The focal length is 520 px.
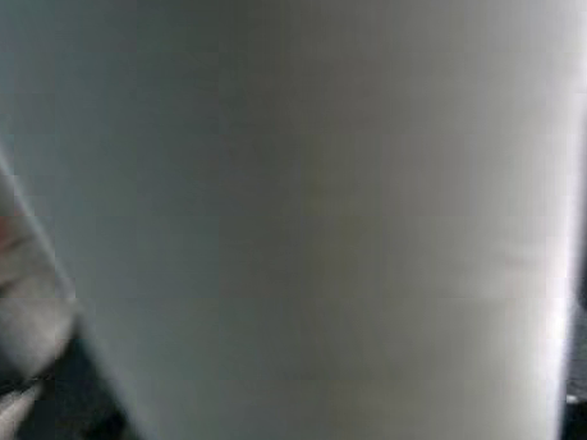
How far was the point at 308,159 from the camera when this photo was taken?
4.3cm

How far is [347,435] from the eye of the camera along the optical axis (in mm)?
59

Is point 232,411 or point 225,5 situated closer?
point 225,5

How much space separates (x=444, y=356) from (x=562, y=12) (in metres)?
0.034

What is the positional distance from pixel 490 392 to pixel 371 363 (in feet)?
0.048

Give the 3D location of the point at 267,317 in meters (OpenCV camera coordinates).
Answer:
(-0.002, 0.009, 0.051)

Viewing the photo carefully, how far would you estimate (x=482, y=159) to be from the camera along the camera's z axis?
0.045 metres

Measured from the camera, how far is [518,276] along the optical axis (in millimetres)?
51

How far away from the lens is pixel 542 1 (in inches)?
1.57

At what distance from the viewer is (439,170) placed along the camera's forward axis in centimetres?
4.4

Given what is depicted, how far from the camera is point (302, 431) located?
0.194ft

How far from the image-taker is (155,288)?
5.2 centimetres

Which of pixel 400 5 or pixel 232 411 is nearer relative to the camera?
pixel 400 5

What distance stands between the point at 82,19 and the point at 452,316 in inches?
1.65

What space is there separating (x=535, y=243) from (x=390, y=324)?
1.6 centimetres

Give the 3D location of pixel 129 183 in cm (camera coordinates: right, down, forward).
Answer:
(-1.4, -0.3, 4.6)

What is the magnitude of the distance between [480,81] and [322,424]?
0.039 metres

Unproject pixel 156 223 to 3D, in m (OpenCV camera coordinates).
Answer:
(-0.012, 0.000, 0.047)

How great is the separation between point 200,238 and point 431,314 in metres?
0.023

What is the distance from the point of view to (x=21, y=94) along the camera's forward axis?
0.044 metres
